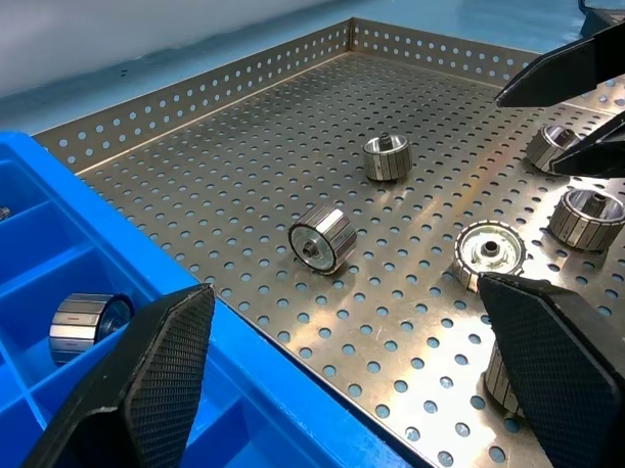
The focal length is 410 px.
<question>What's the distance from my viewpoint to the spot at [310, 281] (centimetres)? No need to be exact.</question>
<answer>24</answer>
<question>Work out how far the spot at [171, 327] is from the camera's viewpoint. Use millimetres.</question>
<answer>76</answer>
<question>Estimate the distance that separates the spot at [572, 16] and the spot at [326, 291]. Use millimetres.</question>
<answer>734</answer>
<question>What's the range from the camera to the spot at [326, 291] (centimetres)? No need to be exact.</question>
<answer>23</answer>
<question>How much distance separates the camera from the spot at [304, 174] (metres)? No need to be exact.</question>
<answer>0.32</answer>
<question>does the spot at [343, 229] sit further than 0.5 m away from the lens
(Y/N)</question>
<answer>N</answer>
